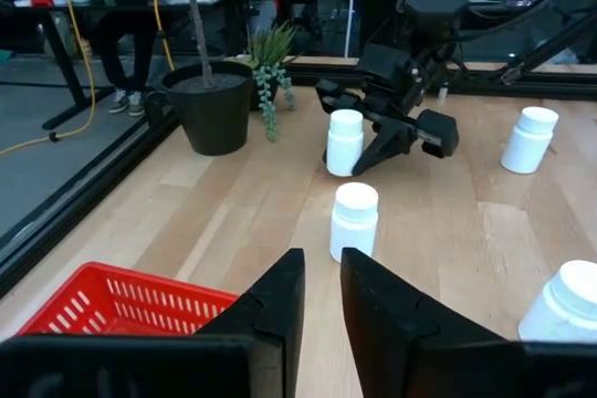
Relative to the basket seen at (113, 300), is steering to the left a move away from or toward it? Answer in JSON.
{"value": "toward"}

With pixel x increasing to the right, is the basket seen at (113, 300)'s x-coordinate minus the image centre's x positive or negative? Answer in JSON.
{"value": "negative"}

